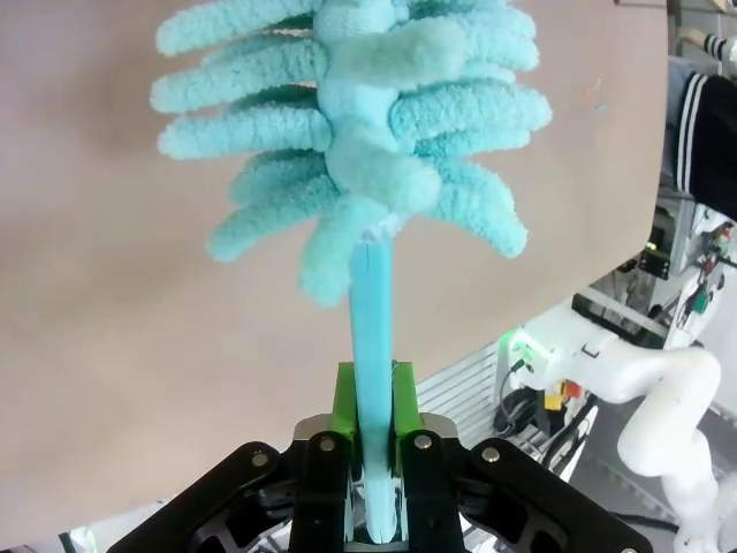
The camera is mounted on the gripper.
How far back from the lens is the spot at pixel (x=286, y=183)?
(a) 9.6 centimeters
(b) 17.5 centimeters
(a)
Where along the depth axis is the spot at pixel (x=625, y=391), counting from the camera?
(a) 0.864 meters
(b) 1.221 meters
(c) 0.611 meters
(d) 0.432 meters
(c)
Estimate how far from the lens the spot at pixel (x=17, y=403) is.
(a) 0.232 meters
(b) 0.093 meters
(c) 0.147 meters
(a)
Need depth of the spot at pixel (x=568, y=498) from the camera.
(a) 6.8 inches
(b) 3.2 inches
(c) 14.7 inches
(b)
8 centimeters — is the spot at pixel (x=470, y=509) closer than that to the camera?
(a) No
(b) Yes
(a)
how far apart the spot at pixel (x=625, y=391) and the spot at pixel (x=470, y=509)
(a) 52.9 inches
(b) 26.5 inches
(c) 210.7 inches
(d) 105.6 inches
(b)
